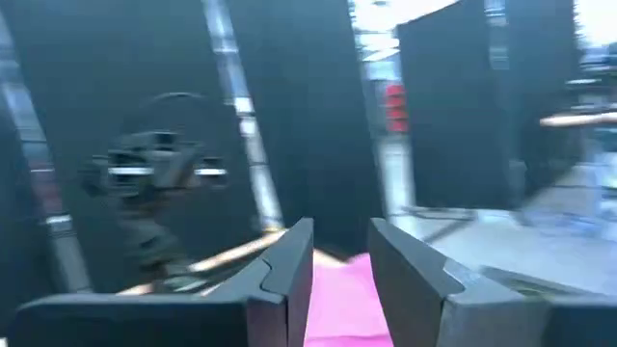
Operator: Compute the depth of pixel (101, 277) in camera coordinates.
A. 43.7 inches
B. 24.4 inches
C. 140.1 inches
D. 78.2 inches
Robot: A. 43.7 inches
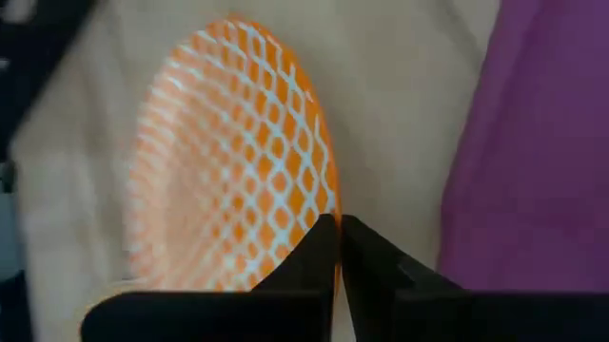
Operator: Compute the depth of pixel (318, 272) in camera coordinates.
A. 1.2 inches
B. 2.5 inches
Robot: B. 2.5 inches
